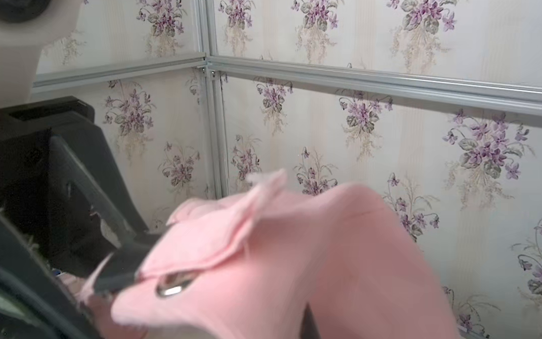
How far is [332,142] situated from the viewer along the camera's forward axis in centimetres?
72.4

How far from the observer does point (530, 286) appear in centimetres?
54.4

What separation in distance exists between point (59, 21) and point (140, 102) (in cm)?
73.3

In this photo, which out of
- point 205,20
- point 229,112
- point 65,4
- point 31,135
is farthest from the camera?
point 229,112

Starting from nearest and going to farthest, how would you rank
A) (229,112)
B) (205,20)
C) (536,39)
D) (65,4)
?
1. (65,4)
2. (536,39)
3. (205,20)
4. (229,112)

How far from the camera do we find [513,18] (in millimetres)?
440

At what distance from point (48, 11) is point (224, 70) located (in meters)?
0.75

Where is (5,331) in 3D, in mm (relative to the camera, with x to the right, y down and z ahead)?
(-91, 50, 127)

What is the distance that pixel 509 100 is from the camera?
17.35 inches

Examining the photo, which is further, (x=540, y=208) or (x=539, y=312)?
(x=539, y=312)

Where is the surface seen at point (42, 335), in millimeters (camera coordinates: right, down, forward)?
(-76, 50, 123)

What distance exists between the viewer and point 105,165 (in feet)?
0.50

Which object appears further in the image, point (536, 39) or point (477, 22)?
point (477, 22)

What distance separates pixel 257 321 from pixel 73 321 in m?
0.07

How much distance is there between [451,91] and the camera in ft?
1.60

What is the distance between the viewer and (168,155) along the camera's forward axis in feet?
2.95

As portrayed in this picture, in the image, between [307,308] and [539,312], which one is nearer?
[307,308]

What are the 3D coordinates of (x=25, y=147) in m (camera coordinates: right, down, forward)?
(-0.101, -0.009, 0.143)

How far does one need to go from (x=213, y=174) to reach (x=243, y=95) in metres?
0.25

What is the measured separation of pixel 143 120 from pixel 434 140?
2.113ft

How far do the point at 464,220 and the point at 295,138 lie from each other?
14.76 inches

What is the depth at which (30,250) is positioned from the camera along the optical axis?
117 millimetres

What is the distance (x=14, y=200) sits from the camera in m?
0.15
